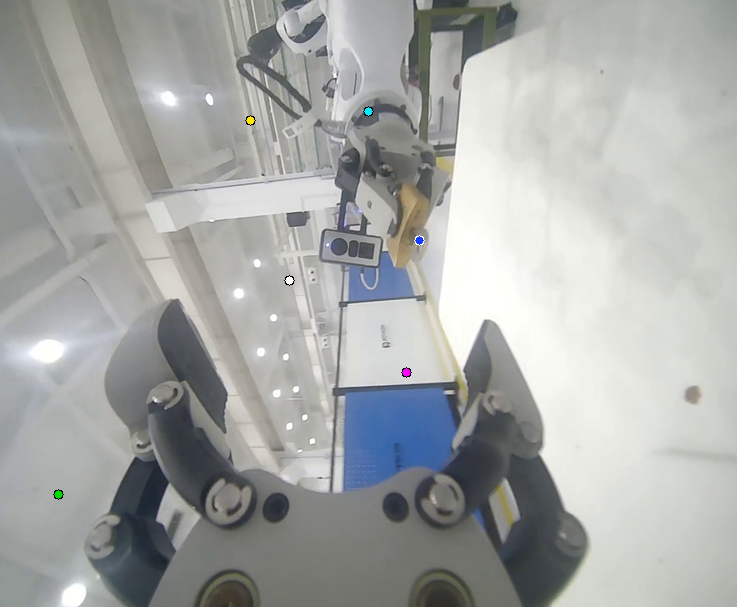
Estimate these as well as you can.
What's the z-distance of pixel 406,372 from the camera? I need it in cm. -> 280 cm
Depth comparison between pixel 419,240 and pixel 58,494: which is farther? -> pixel 58,494
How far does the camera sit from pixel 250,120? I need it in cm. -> 431 cm
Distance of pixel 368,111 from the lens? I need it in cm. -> 26 cm
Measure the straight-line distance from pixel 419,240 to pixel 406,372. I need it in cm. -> 274 cm
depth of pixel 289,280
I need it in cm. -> 534 cm
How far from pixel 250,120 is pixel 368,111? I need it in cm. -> 524 cm
